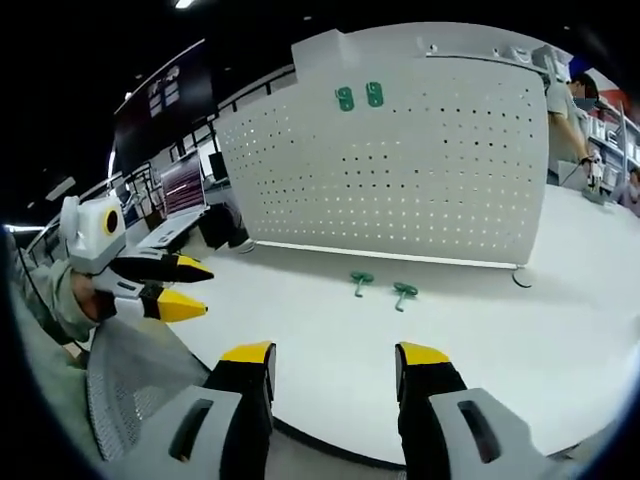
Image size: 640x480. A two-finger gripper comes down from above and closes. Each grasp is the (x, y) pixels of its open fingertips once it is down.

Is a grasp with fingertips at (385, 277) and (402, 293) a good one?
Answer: No

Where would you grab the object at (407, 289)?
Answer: [[393, 278], [419, 306]]

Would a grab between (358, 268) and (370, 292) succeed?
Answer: Yes

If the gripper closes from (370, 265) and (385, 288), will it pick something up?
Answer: No

